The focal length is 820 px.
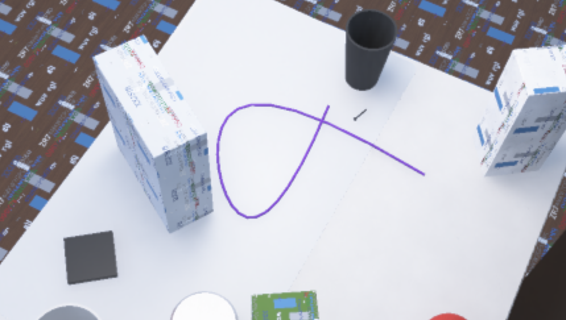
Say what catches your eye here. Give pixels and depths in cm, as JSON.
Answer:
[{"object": "cup", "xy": [367, 36], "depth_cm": 118.0}]

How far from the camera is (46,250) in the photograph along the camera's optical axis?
3.485 feet

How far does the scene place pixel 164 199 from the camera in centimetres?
99.4

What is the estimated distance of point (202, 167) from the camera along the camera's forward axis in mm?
983

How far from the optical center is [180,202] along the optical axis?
102.3cm

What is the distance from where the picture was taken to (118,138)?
1104mm

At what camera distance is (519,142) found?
1071 mm

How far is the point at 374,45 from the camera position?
1.190m

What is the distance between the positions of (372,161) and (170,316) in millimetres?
362

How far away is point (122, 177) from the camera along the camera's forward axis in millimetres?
1121

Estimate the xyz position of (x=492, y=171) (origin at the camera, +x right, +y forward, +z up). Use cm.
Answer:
(29.0, 113.4, -1.7)

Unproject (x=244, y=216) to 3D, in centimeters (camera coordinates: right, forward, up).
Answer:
(-5.2, 109.4, -7.6)
